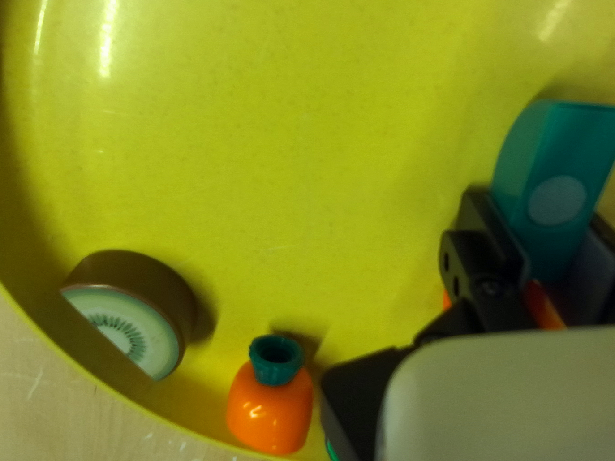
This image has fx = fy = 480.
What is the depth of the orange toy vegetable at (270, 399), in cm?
17.8
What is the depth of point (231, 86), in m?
0.139
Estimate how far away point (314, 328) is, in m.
0.190
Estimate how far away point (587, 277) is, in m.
0.129
